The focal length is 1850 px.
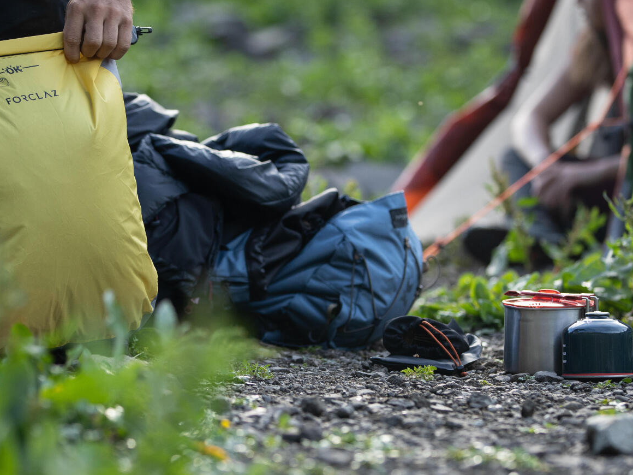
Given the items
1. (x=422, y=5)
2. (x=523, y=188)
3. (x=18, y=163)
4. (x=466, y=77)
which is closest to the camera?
(x=18, y=163)

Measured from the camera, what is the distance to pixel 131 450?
3.04 meters

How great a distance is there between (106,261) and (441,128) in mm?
6095

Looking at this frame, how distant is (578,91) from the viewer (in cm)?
949

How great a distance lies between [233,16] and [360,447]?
663 inches

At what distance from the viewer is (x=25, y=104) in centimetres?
426

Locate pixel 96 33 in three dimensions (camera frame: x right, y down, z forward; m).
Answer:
(-0.54, -0.50, 4.53)

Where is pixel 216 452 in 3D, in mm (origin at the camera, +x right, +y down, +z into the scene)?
(-166, 356, 3064)

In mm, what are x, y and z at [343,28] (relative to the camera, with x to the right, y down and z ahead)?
(290, -2244, 19842)

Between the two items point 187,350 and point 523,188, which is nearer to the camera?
point 187,350

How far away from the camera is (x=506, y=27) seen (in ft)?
63.6

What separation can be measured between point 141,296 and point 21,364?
1.71 m

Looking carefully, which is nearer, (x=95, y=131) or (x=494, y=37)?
(x=95, y=131)

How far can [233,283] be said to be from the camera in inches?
211

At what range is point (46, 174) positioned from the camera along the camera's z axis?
4164mm

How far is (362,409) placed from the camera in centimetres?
393

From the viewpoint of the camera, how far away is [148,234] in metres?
5.13

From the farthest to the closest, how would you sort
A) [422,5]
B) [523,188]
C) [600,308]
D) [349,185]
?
[422,5] → [523,188] → [349,185] → [600,308]

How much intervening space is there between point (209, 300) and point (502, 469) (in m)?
2.18

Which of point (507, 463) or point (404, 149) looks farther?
point (404, 149)

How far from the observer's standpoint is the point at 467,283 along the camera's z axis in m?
6.55

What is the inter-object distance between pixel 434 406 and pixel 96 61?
128 cm

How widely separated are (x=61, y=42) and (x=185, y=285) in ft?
3.01
